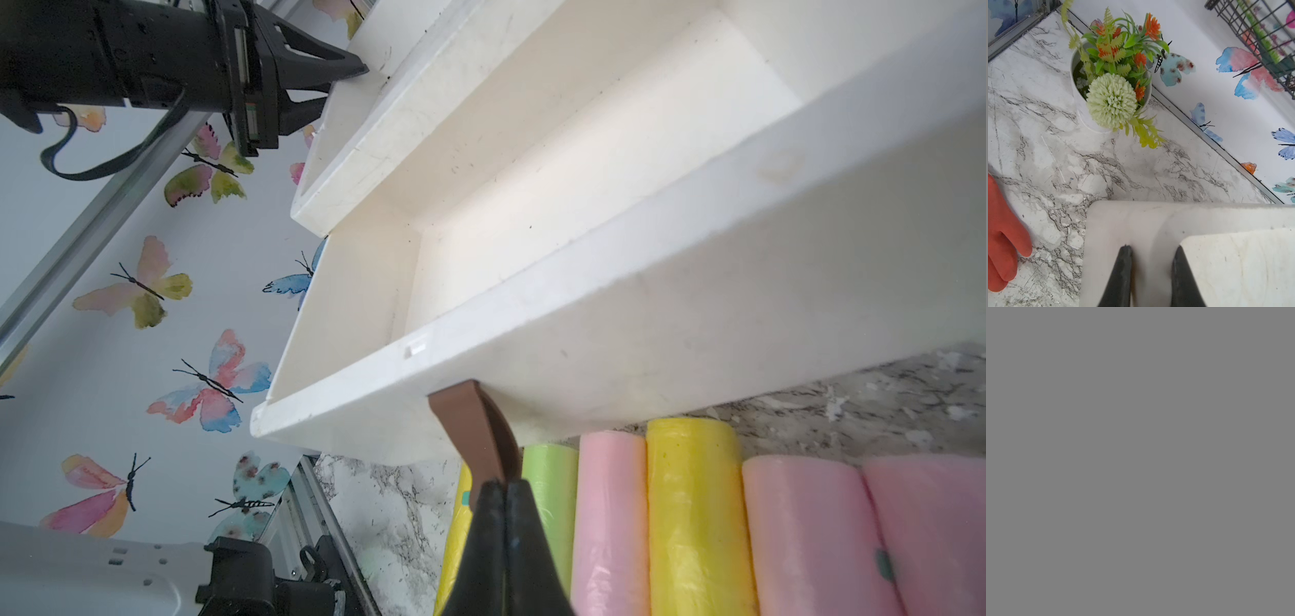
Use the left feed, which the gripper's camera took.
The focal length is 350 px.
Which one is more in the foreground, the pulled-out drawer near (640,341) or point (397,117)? Pretty sure it's the pulled-out drawer near (640,341).
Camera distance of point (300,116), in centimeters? About 28.4 cm.
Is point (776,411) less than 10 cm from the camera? No
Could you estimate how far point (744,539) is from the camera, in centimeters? The depth is 17.5 cm.
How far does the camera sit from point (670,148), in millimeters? It's 156 mm away.
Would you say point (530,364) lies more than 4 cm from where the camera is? Yes
